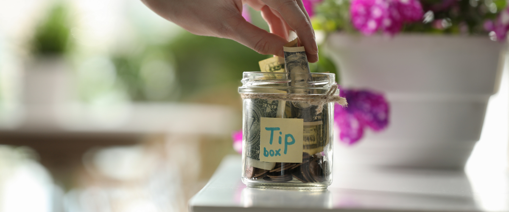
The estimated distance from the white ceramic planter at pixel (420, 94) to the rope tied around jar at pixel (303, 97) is 252mm.
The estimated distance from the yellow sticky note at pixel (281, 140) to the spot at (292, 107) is 31mm.
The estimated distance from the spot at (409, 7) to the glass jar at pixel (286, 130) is 258mm.
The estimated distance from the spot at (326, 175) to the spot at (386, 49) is 239mm.
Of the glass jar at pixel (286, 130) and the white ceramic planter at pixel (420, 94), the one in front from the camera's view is the glass jar.
